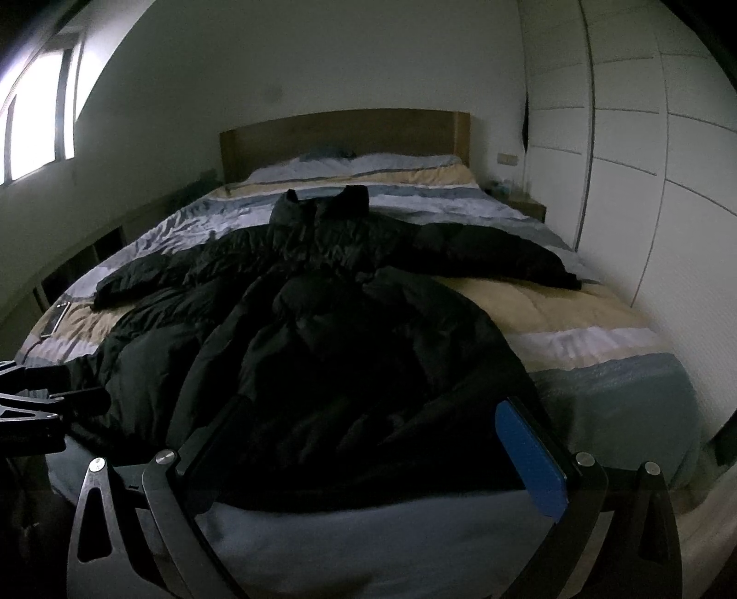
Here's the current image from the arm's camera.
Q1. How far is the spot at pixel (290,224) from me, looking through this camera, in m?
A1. I'd say 0.707 m.

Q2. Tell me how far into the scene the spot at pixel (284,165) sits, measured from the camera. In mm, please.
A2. I'd say 1675 mm.

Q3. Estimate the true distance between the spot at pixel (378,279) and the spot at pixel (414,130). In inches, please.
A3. About 70.6 in.

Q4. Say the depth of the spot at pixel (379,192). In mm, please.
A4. Its depth is about 1223 mm.

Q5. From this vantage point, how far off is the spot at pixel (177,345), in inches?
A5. Its depth is about 9.9 in.

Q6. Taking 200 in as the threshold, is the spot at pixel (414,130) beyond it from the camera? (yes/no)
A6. No

